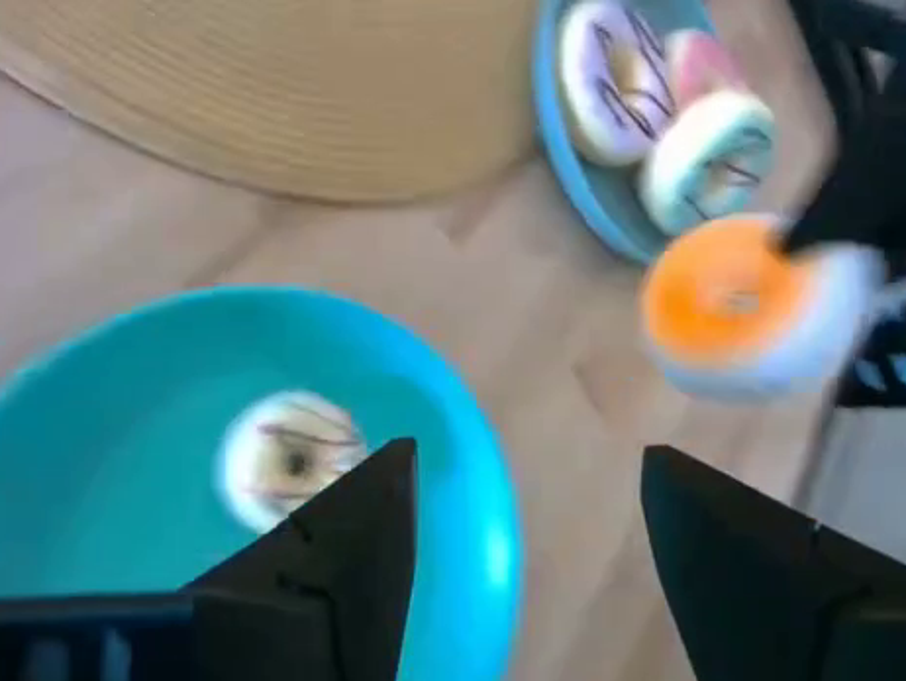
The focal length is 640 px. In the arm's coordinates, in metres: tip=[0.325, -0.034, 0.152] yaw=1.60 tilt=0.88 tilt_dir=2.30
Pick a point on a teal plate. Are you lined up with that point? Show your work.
Teal plate: pixel (83, 424)
Going straight down, the gripper lands at: (250, 468)
Offset right in the picture ≈ -0.045 m
Offset up in the picture ≈ 0.012 m
Picture right, in the arm's axes = (cos(yaw), sin(yaw)) = (cos(1.60), sin(1.60)) = (-0.029, 1.000)
Picture up, in the arm's axes = (-sin(yaw), cos(yaw)) = (-1.000, -0.029)
Move = offset right × picture right + offset up × picture up = -0.045 × (-0.029, 1.000) + 0.012 × (-1.000, -0.029) = (-0.011, -0.045) m
Target = tip + move = (0.325, -0.034) + (-0.011, -0.045) = (0.314, -0.079) m
Distance to move = √((-0.011)² + (-0.045)²) = 0.046 m
Lined up (within 0.02 m)? 0.046 ≥ 0.02, so no
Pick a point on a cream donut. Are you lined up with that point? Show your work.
Cream donut: pixel (291, 456)
Going straight down, the gripper lands at: (250, 468)
Offset right in the picture ≈ 0.013 m
Offset up in the picture ≈ 0.004 m
Picture right, in the arm's axes = (cos(yaw), sin(yaw)) = (cos(1.60), sin(1.60)) = (-0.029, 1.000)
Picture up, in the arm's axes = (-sin(yaw), cos(yaw)) = (-1.000, -0.029)
Move = offset right × picture right + offset up × picture up = 0.013 × (-0.029, 1.000) + 0.004 × (-1.000, -0.029) = (-0.004, 0.013) m
Target = tip + move = (0.325, -0.034) + (-0.004, 0.013) = (0.321, -0.021) m
Distance to move = √((-0.004)² + 0.013²) = 0.014 m
Lined up (within 0.02 m)? 0.014 < 0.02, so yes
